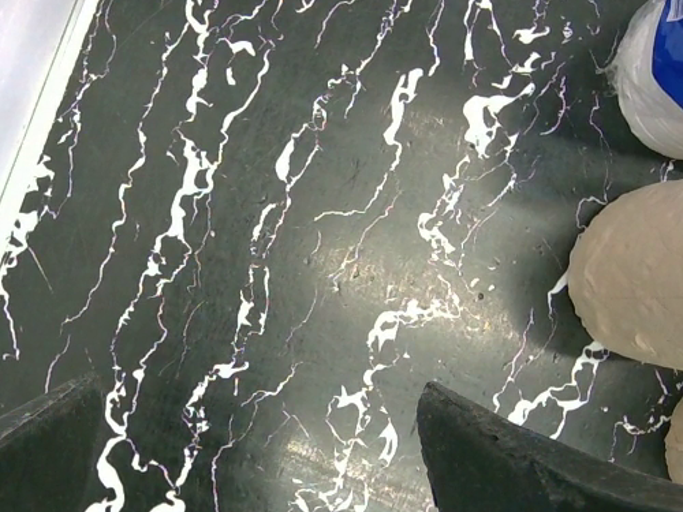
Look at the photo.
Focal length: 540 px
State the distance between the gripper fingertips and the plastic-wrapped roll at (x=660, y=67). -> Approximately 0.301 m.
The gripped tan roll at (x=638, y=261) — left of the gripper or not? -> no
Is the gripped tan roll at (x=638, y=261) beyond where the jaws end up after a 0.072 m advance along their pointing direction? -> yes
